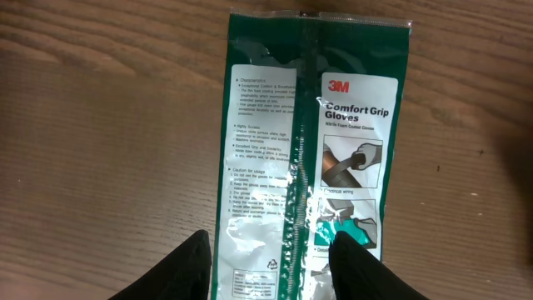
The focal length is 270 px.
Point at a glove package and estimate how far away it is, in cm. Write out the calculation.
Position in the image: (317, 65)
Edges: (221, 152), (390, 165)
Apparent span = √((390 - 221)² + (165 - 152)²) = 169 px
Real span ≈ 13.4 cm
Distance = focal length × real span / apparent span = 270 × 13.4 / 169 = 21.4 cm
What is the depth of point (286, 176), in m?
0.20
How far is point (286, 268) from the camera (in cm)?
20.9
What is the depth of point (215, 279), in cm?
21.6
